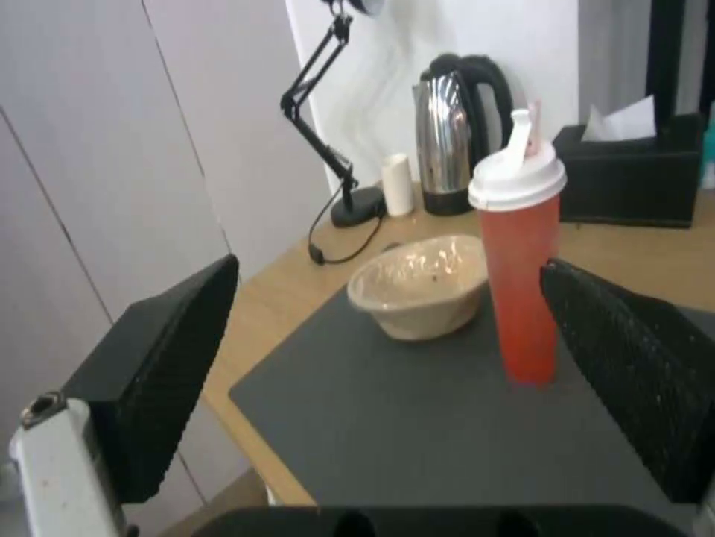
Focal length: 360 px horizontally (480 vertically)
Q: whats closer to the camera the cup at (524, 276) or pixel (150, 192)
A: The cup at (524, 276) is closer.
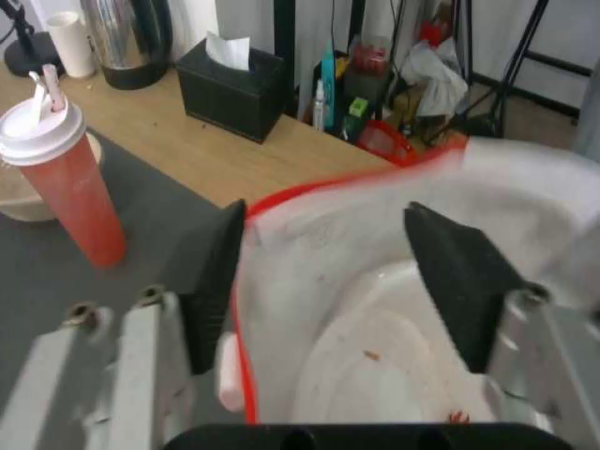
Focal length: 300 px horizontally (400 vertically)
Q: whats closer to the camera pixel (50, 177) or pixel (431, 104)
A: Pixel (50, 177) is closer.
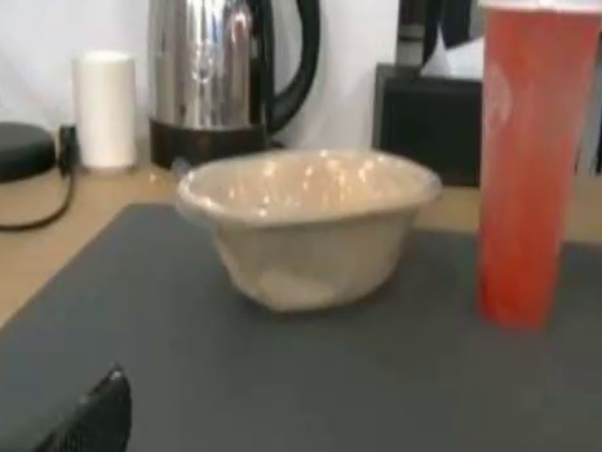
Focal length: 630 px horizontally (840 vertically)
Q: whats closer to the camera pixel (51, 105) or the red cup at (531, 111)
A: The red cup at (531, 111) is closer.
